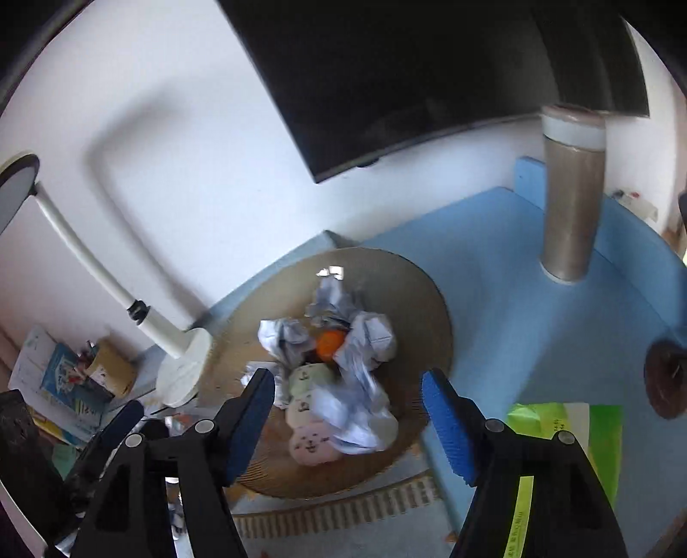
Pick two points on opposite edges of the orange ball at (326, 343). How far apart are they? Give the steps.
Actual size ≈ 3.6 cm
Endpoints: (319, 357), (336, 328)
Apparent size = √((336 − 319)² + (357 − 328)²) = 34 px
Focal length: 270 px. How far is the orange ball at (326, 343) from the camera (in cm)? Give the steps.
Depth = focal length × actual size / apparent size = 270 × 3.6 / 34 = 28.6 cm
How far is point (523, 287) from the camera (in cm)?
26.3
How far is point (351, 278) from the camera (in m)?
0.299
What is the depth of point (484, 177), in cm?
38.9
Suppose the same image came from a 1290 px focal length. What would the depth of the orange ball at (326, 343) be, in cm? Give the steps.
Depth = focal length × actual size / apparent size = 1290 × 3.6 / 34 = 136.6 cm
